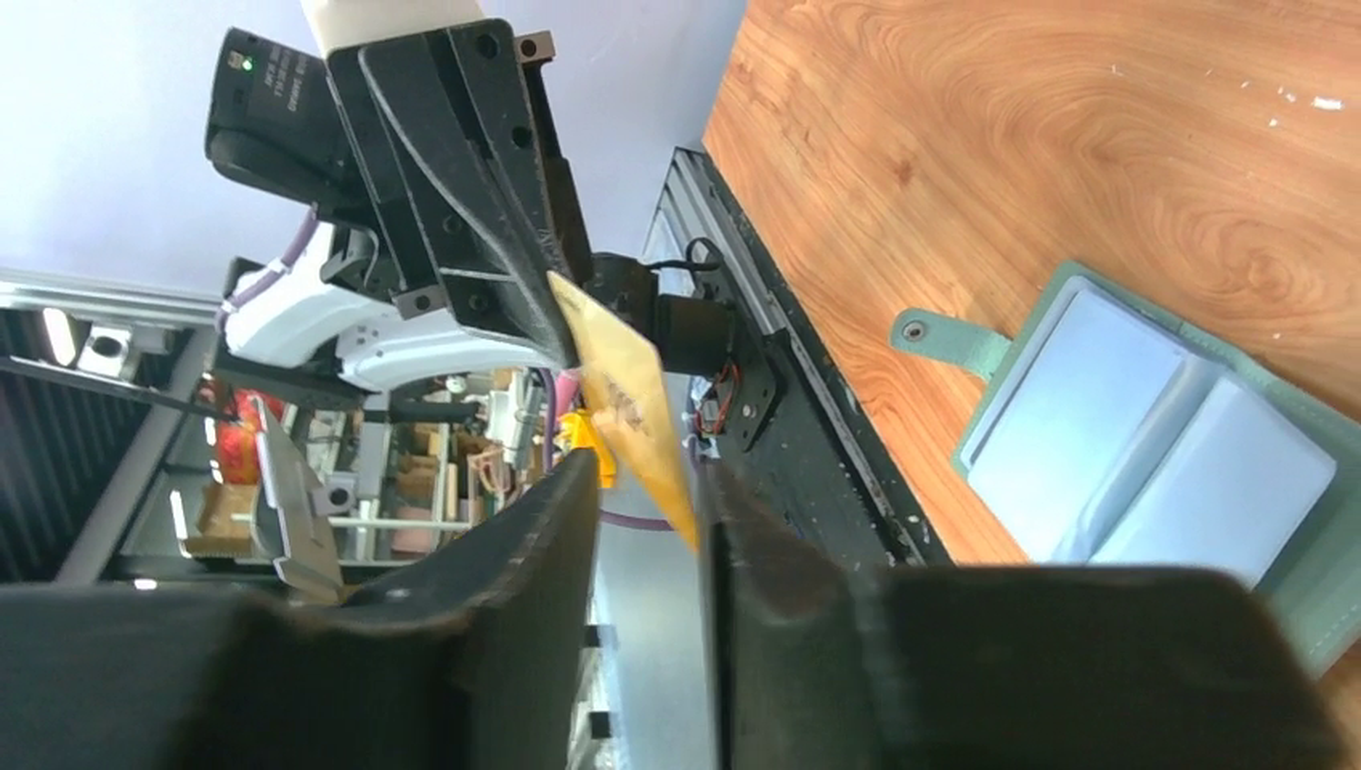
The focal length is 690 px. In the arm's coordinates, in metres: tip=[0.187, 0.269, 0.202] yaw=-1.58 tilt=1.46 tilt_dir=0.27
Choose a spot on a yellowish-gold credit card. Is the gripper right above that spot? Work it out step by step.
Yellowish-gold credit card: pixel (621, 361)
Where the gripper would land: (1175, 519)
Offset right in the image ≈ -0.021 m
Offset up in the image ≈ 0.033 m
Image right, in the arm's axes = (cos(yaw), sin(yaw)) = (cos(-1.58), sin(-1.58)) = (-0.009, -1.000)
Image up, in the arm's axes = (-sin(yaw), cos(yaw)) = (1.000, -0.009)
Move = offset right × image right + offset up × image up = -0.021 × (-0.009, -1.000) + 0.033 × (1.000, -0.009) = (0.033, 0.021) m
New position = tip + move = (0.187, 0.269) + (0.033, 0.021) = (0.220, 0.290) m
Length of the move = √(0.033² + 0.021²) = 0.039 m
Lined up (within 0.02 m)? 0.039 ≥ 0.02, so no
